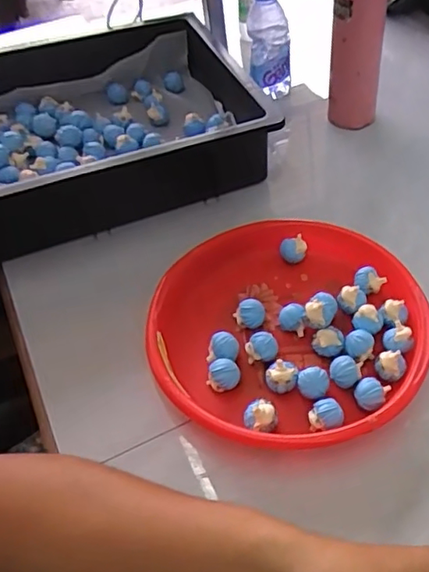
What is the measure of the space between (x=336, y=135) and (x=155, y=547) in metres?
0.573

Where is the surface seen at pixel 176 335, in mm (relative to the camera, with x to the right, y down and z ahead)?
(-29, 46, 527)

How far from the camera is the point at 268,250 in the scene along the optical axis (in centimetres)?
58.0

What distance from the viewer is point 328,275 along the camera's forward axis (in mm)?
557

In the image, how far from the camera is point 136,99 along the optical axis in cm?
80.3

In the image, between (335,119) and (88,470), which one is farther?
(335,119)

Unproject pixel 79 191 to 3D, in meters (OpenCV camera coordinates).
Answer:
(-0.128, -0.095, 0.584)

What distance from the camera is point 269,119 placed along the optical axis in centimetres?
59.9

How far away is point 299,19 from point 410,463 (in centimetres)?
100.7

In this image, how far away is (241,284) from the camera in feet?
1.877

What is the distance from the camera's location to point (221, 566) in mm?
342

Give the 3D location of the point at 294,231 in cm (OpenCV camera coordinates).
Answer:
(8.9, -5.8, 57.2)

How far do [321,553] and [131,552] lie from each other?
0.399 feet

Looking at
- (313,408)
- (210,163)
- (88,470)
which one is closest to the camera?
(88,470)

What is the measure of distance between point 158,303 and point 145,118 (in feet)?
1.079

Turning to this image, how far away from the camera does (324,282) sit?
557 millimetres

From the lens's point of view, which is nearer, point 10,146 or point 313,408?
point 313,408

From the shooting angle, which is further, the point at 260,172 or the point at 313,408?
the point at 260,172

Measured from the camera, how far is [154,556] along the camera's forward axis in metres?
0.357

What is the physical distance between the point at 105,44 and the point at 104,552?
635mm

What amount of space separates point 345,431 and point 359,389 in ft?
0.154

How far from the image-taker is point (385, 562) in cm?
31.4

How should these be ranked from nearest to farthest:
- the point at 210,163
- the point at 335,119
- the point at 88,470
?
the point at 88,470, the point at 210,163, the point at 335,119
